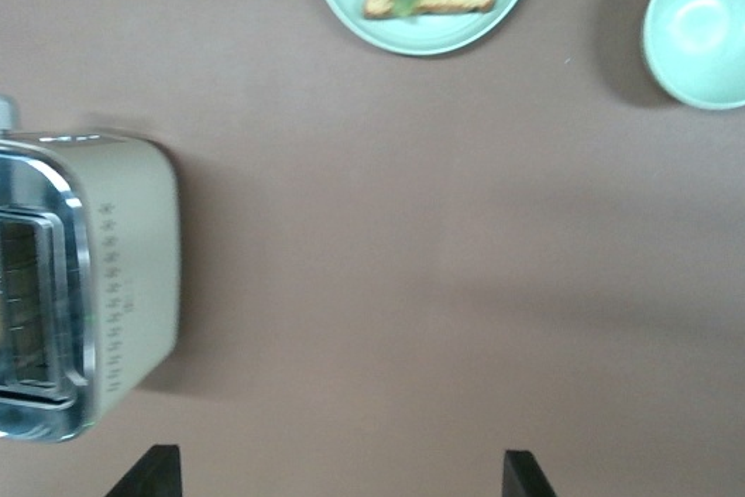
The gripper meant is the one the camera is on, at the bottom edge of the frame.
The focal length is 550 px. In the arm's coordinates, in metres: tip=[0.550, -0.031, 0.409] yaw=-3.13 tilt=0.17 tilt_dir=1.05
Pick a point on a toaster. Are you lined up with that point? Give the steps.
Toaster: at (67, 213)
Spot straight below the gripper: (401, 238)
Gap right in the picture ≈ -0.240 m
Gap up in the picture ≈ 0.051 m
Picture right, in the arm's axes = (cos(yaw), sin(yaw)) = (cos(-3.13), sin(-3.13)) = (-1.000, -0.012)
Picture up, in the arm's axes = (-sin(yaw), cos(yaw)) = (0.012, -1.000)
Move = gap right × picture right + gap up × picture up = -0.240 × (-1.000, -0.012) + 0.051 × (0.012, -1.000) = (0.241, -0.048) m
New position = tip + move = (0.550, -0.031) + (0.241, -0.048) = (0.791, -0.079) m
Length of the move = √(0.241² + (-0.048)²) = 0.246 m
Lined up (within 0.02 m)? 0.246 ≥ 0.02, so no
